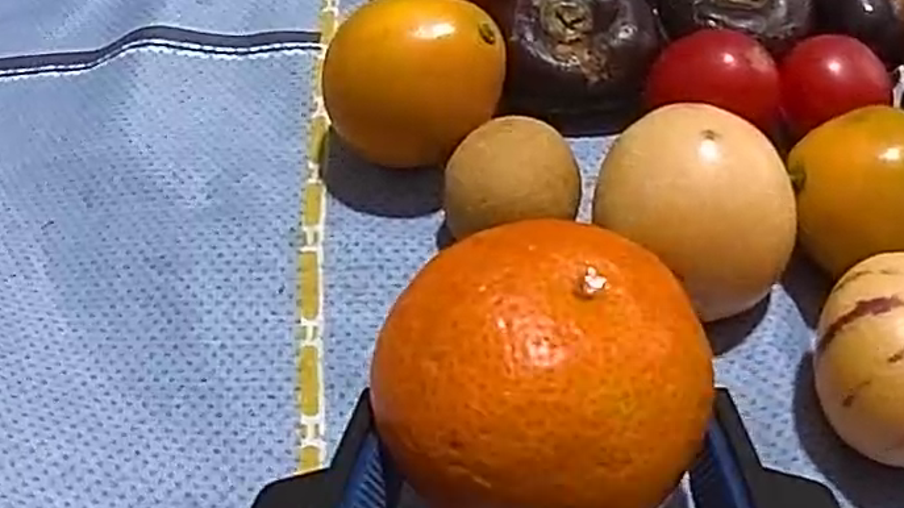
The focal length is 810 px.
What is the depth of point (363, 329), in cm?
15.1
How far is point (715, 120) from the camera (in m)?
0.145
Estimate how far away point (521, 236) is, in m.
0.107
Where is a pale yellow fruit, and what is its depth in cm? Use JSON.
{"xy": [688, 184], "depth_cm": 13.8}
